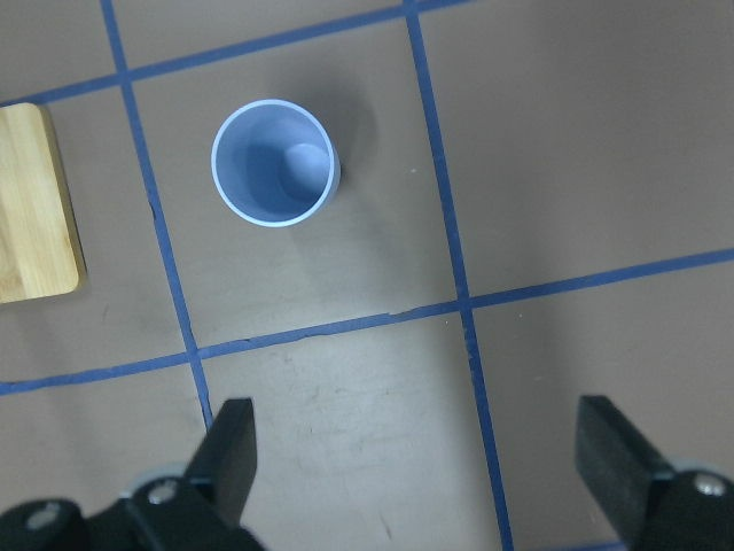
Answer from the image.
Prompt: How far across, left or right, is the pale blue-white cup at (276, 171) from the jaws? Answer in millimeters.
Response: 100 mm to the left.

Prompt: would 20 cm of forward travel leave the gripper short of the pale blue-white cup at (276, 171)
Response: Yep.

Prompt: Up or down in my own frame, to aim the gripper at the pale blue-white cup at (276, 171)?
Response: Up.

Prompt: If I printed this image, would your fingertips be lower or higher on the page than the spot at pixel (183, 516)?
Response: Higher.

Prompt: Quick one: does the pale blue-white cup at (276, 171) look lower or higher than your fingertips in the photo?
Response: Higher.

